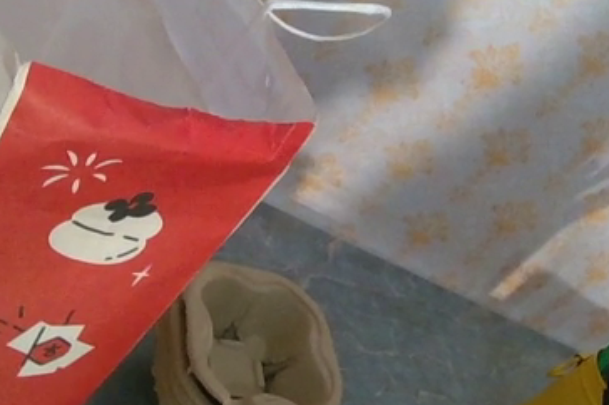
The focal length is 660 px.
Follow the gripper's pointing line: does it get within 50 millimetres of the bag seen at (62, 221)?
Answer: No
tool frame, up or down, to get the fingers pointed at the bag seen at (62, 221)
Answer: Down
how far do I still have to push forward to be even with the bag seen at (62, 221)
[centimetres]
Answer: 11.4 centimetres
